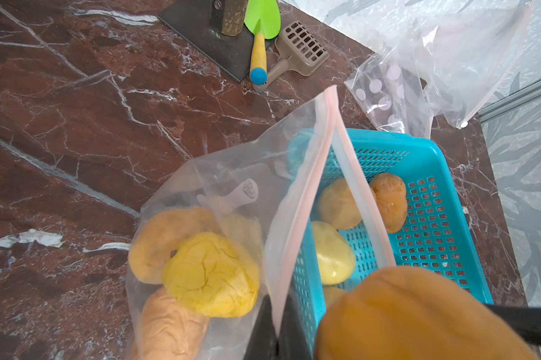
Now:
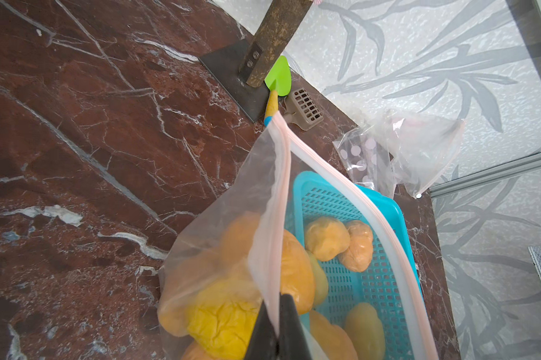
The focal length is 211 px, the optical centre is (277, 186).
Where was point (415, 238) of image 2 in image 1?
[462, 177]
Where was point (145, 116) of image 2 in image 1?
[107, 106]
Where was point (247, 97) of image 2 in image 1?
[227, 51]
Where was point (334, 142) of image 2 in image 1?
[346, 81]
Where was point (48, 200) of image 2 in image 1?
[20, 225]
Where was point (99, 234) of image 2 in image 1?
[84, 250]
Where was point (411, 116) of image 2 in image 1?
[448, 20]
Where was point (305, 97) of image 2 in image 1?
[300, 31]
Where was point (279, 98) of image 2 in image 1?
[268, 41]
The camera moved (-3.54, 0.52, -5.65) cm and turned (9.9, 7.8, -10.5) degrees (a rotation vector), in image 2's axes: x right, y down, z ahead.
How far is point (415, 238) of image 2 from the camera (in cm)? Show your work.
Same point in image 1: (462, 177)
Lens distortion: small
With the camera's turn undone = (462, 177) rotated by (-9.9, -7.8, 10.5) degrees = (415, 241)
Parallax in y = 241 - 238 = 3 px, too small to triangulate
Depth: about 62.5 cm
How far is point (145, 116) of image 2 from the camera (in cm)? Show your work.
Same point in image 1: (107, 106)
Lens distortion: small
With the camera's turn undone = (107, 106) rotated by (-9.9, -7.8, 10.5) degrees = (84, 105)
Parallax in x = 84 - 145 = -61 px
Pixels from centre = 84 - 277 = -193 px
Depth = (focal length * move right - pixels from centre * move ahead) / parallax = (211 * (-3.54) - (-193) * (-5.65)) / (-61) = (-746.94 - 1090.45) / (-61) = -1837.39 / (-61) = 30.1 cm
